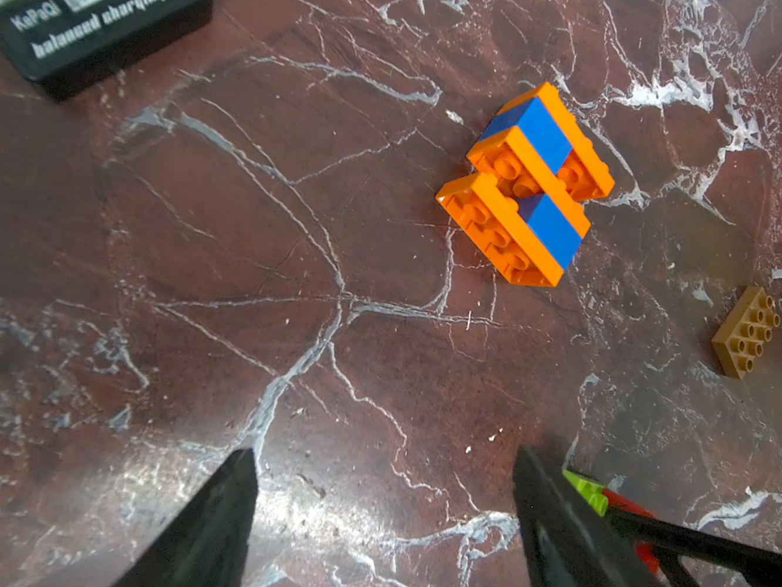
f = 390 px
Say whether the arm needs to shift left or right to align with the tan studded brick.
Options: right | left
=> right
